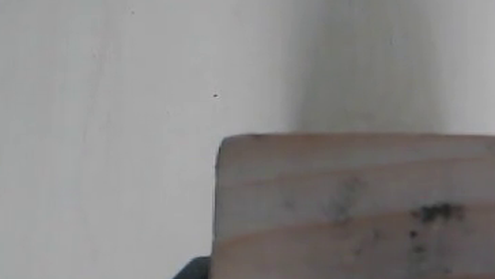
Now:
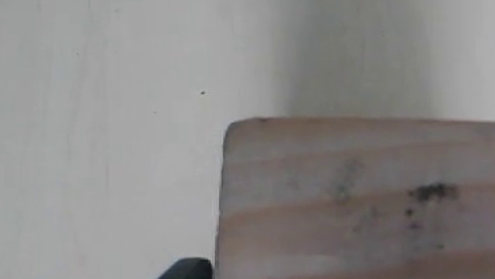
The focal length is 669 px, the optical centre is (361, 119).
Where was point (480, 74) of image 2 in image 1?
[486, 83]
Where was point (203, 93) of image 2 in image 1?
[214, 96]
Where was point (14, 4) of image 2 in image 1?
[30, 5]
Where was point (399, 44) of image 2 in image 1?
[407, 52]
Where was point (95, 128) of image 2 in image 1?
[109, 128]
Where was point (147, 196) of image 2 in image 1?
[158, 196]
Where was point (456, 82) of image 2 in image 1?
[462, 90]
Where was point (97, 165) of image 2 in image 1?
[109, 164]
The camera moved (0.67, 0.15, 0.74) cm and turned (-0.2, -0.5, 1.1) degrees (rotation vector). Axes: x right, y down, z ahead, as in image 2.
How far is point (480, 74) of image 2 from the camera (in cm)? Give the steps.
In image 1: (486, 83)
Lens distortion: small
With the camera's turn undone = (486, 83) rotated by (0.2, 0.5, -1.1) degrees = (491, 78)
Disparity in x = 491 - 480 = 11 px
Pixels from centre = 491 - 361 = 130 px
Depth = (focal length · move right - pixels from centre · move ahead) / disparity = (669 · 0.67 - 130 · 0.74) / 11 = (448.23 - 96.2) / 11 = 352.03 / 11 = 32.0 cm
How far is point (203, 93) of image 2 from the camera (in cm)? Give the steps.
In image 1: (214, 96)
Lens distortion: small
With the camera's turn undone = (214, 96) rotated by (0.2, 0.5, -1.1) degrees = (220, 96)
Disparity in x = 220 - 203 = 17 px
Pixels from centre = 220 - 361 = -141 px
Depth = (focal length · move right - pixels from centre · move ahead) / disparity = (669 · 0.67 - (-141) · 0.74) / 17 = (448.23 - (-104.34)) / 17 = 552.57 / 17 = 32.5 cm
